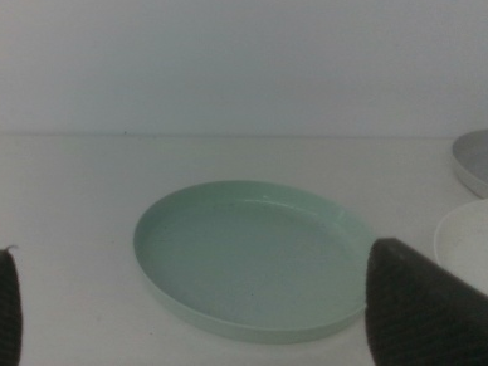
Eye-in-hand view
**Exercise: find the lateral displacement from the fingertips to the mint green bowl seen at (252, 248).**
right by 2.3 inches

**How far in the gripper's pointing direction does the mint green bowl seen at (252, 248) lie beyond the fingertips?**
11.3 inches

